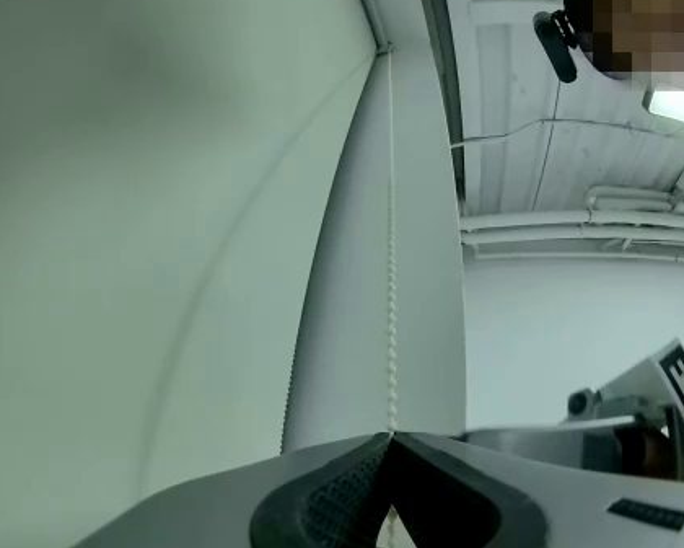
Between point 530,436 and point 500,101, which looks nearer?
point 530,436

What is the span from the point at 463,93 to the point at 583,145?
964 millimetres

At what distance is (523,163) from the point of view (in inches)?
55.14

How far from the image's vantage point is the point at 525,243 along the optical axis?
1624 millimetres

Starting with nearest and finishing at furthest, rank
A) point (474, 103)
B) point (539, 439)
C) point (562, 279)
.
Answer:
point (539, 439)
point (474, 103)
point (562, 279)

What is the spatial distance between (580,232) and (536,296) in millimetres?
583

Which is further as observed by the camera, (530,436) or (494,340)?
(494,340)

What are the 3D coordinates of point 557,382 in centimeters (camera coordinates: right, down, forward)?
(147.3, 71.5, 117.9)

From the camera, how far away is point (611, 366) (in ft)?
3.374

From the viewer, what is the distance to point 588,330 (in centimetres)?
121.7

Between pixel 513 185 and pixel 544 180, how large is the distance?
24.0 centimetres

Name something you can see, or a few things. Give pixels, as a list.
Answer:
- blind (113, 225)
- bead chain (391, 225)

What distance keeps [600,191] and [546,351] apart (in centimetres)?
130.5

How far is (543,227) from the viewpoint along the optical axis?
4.559 feet

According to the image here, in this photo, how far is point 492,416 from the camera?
1258mm

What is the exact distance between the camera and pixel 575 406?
3.78 inches

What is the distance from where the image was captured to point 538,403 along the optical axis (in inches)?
46.20

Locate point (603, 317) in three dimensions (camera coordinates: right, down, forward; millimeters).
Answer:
(1935, 251, 1194)
